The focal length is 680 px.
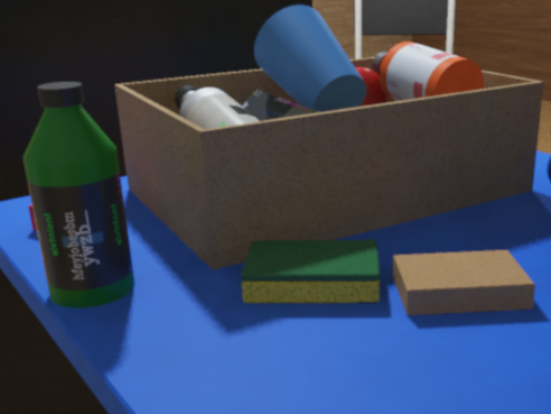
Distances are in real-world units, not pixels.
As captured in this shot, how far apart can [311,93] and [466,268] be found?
0.27 m

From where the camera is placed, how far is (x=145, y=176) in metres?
0.73

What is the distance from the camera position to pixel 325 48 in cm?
71.0

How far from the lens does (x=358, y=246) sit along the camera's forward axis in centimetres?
55.5

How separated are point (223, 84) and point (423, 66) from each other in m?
0.24

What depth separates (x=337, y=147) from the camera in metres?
0.61

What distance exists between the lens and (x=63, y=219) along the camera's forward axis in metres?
0.51

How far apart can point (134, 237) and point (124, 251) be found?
0.403 feet

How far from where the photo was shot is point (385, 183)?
643 millimetres

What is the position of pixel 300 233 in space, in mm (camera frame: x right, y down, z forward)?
(23, 24, 616)

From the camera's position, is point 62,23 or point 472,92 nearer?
point 472,92

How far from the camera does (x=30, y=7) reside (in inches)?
39.27

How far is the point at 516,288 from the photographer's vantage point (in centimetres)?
48.5

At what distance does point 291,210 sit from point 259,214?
0.03 m

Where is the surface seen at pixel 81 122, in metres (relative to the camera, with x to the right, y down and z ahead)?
(-0.139, -0.060, 0.506)

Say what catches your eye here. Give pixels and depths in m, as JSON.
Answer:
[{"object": "cup", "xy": [308, 61], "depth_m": 0.705}, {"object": "sponge", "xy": [311, 272], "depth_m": 0.514}, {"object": "bottle", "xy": [77, 203], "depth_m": 0.505}]
